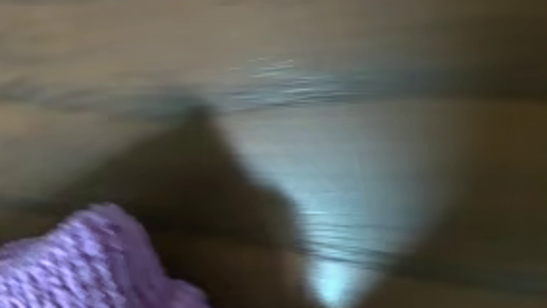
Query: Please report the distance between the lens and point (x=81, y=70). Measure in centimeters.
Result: 9.5
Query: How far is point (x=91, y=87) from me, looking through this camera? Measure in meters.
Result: 0.095
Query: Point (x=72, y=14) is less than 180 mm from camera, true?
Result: yes
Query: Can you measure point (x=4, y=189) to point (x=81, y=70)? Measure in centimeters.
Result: 2.8
